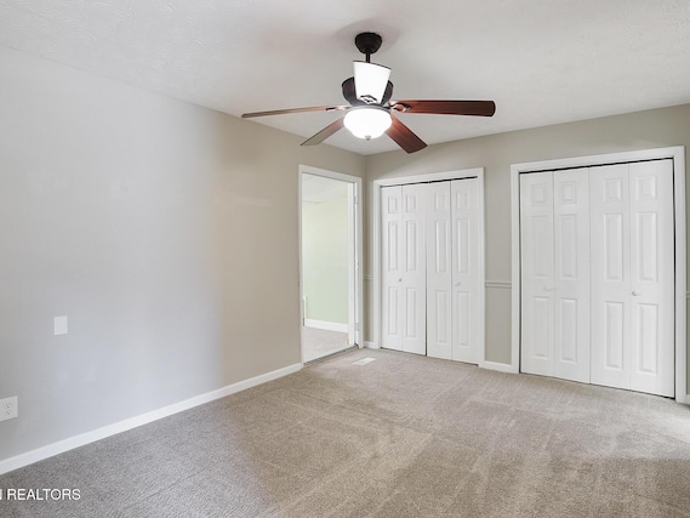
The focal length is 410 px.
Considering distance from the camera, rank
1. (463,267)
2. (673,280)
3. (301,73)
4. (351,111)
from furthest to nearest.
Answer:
(463,267)
(673,280)
(301,73)
(351,111)

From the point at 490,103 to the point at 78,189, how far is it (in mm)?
2581

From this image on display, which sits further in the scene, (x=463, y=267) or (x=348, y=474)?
(x=463, y=267)

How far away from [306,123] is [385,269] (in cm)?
209

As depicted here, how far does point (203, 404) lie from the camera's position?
3.43 metres

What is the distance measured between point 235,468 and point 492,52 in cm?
289

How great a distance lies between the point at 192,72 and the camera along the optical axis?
9.11 ft

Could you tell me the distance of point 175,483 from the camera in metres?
2.31

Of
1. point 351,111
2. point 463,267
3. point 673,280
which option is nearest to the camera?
point 351,111

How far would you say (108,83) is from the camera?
113 inches

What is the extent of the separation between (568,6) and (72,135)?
2973 mm

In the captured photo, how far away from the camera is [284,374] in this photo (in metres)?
4.16

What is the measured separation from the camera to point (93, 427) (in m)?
2.82

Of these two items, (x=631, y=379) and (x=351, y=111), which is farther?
(x=631, y=379)

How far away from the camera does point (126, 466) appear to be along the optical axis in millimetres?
2499

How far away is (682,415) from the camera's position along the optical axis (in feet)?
10.0

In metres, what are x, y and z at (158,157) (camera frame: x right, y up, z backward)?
(-1.40, 0.77, -3.17)

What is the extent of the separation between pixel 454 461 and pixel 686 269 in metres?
2.54

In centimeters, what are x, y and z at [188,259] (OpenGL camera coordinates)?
(-125, 0, -337)

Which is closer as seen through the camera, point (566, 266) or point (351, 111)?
point (351, 111)

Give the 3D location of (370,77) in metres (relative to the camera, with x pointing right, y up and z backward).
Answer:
(0.12, 0.87, -1.98)

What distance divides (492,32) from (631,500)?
2.54m

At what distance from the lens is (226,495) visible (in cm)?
218
